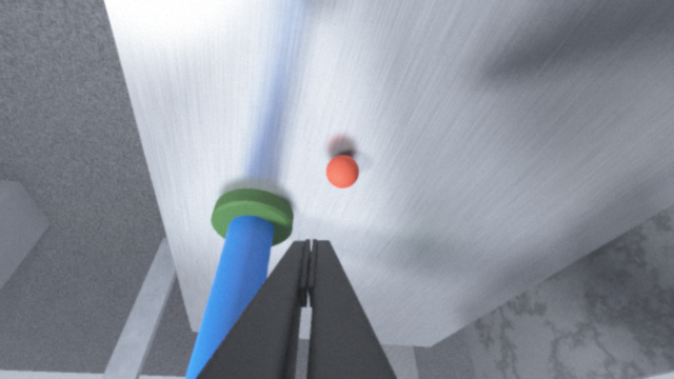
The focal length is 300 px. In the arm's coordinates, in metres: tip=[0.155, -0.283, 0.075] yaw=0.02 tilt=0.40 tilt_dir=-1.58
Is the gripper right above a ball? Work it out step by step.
Ball: at (342, 172)
Going straight down, the gripper lands at: (320, 79)
Offset right in the image ~ 0.018 m
Offset up in the image ~ -0.073 m
Image right, in the arm's axes = (cos(yaw), sin(yaw)) = (cos(0.02), sin(0.02)) = (1.000, 0.020)
Image up, in the arm's axes = (-sin(yaw), cos(yaw)) = (-0.020, 1.000)
Move = offset right * image right + offset up * image up = 0.018 * (1.000, 0.020) + (-0.073) * (-0.020, 1.000) = (0.019, -0.073) m
New position = tip + move = (0.155, -0.283) + (0.019, -0.073) = (0.174, -0.356) m
Distance to move = sqrt(0.019**2 + (-0.073)**2) = 0.075 m
Lined up (within 0.02 m)? 0.075 >= 0.02, so no
